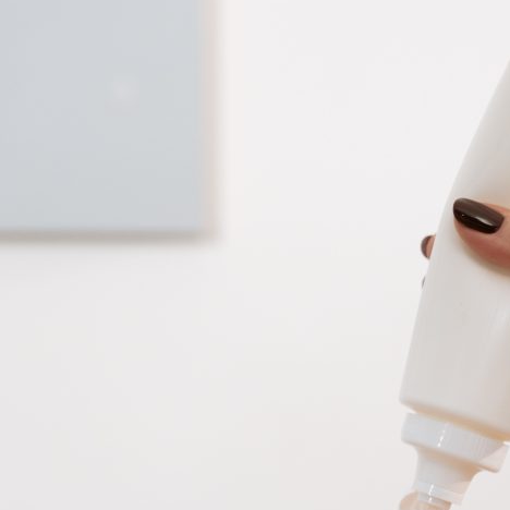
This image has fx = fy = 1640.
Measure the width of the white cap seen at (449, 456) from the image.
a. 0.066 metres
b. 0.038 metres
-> b.
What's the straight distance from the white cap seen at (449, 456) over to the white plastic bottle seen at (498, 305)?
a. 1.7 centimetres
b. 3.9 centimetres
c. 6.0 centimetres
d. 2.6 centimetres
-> c.
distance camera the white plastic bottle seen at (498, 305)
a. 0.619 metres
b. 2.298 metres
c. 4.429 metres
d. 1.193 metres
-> a.
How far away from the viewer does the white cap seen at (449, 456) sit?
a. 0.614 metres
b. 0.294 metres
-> a.
